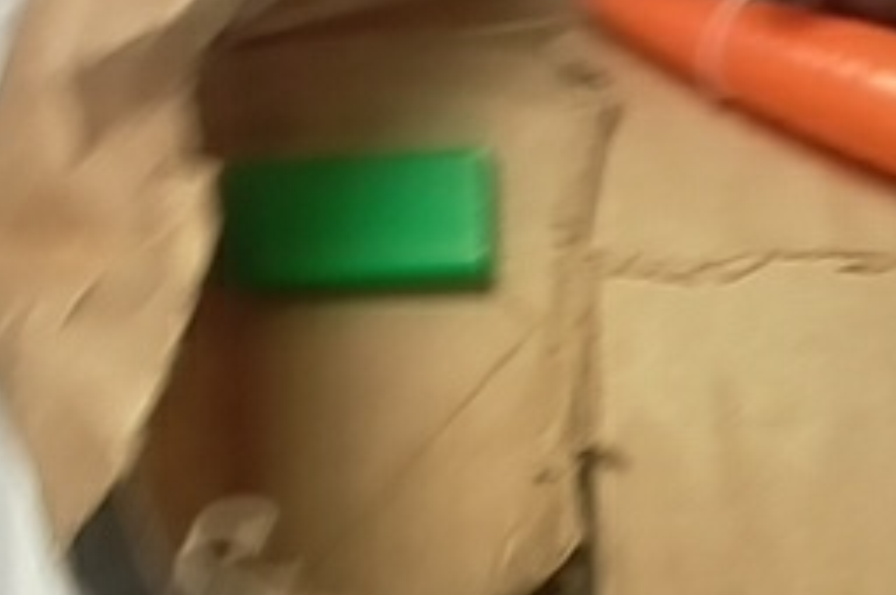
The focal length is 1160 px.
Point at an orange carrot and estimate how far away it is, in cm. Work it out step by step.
Location: (880, 96)
Edge pixels: (769, 121), (803, 11)
Size in pixels = sqrt((803 - 769)^2 + (121 - 11)^2) = 115 px
Physical size: about 2.5 cm
Distance = focal length * physical size / size in pixels = 1160 * 2.5 / 115 = 25.2 cm
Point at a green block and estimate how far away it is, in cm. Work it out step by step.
Location: (376, 218)
Edge pixels: (355, 157), (362, 293)
Size in pixels = sqrt((362 - 355)^2 + (293 - 157)^2) = 136 px
Physical size: about 3.1 cm
Distance = focal length * physical size / size in pixels = 1160 * 3.1 / 136 = 26.4 cm
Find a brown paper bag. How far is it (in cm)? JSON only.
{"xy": [880, 470], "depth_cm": 25.7}
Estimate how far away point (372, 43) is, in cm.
27.3
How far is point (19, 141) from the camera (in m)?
0.173
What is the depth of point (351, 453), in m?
0.266
